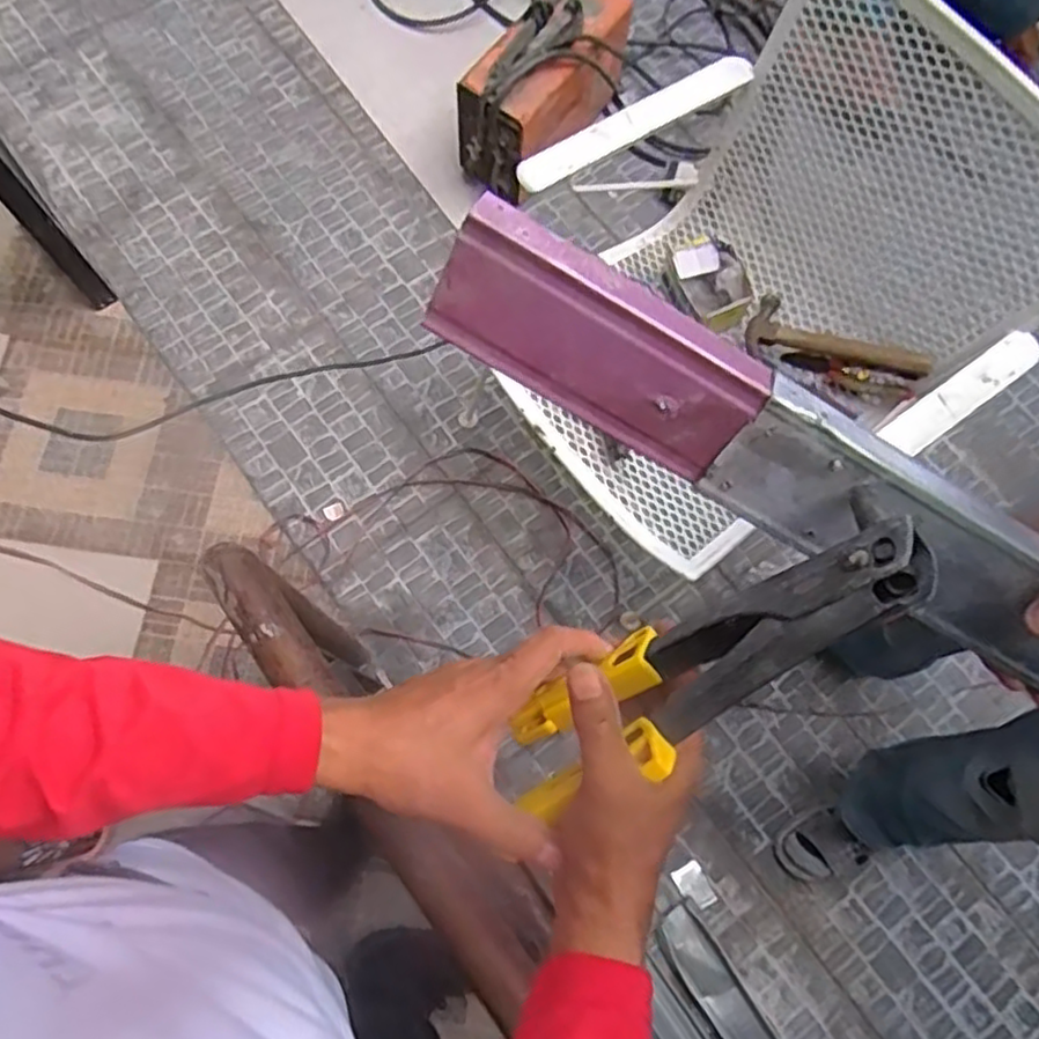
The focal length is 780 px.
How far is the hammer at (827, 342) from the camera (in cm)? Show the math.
Opposite edges: (745, 331), (933, 362)
Real span across the view ≈ 28.7 cm
Apparent span = √((933 - 745)² + (362 - 331)²) = 191 px
Depth = focal length × real span / apparent span = 780 × 28.7 / 191 = 117.2 cm
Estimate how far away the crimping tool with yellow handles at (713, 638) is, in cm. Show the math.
Opposite edges: (516, 802), (923, 546)
Real span across the view ≈ 24.1 cm
Apparent span = √((923 - 516)² + (802 - 546)²) = 481 px
Depth = focal length × real span / apparent span = 780 × 24.1 / 481 = 39.1 cm
